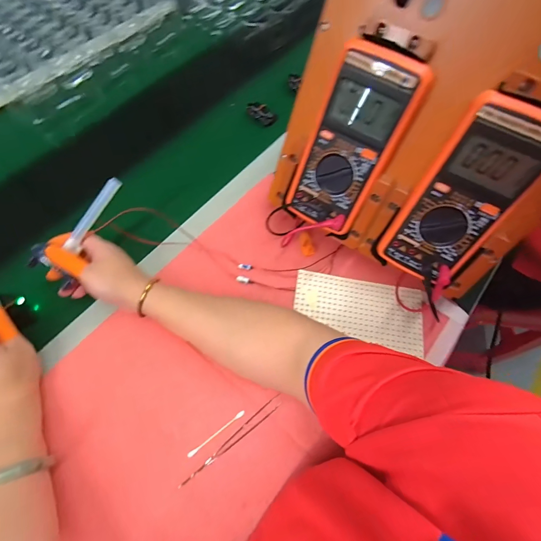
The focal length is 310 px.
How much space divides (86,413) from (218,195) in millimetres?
325

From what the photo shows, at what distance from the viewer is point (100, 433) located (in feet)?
1.105

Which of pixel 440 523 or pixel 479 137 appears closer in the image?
pixel 440 523

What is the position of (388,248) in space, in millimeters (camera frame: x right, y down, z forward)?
(138, -25, 359)

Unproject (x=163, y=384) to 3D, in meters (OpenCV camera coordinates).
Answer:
(-0.125, 0.133, 0.360)

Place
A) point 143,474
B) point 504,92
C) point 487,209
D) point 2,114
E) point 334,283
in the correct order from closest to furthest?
point 504,92 < point 487,209 < point 143,474 < point 334,283 < point 2,114

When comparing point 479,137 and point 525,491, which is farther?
point 479,137

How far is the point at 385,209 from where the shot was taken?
34.5cm

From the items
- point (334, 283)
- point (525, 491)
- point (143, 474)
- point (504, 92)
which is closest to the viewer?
point (525, 491)

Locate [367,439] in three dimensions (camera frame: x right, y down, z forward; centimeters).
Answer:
(6.8, 11.9, 21.7)

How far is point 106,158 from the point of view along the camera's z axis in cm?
60.7

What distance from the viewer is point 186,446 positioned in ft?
1.092

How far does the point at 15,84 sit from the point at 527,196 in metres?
0.751

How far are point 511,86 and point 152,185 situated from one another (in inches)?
17.87

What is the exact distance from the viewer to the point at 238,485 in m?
0.323

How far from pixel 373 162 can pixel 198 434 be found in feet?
1.134

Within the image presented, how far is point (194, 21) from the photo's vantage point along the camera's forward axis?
633mm

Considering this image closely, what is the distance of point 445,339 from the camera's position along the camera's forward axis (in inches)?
15.57

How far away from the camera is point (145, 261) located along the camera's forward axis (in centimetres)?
41.6

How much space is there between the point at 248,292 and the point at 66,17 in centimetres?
67.4

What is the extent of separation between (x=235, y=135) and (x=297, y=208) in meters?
0.241

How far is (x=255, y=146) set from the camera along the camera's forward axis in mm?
543

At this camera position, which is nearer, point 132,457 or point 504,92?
point 504,92
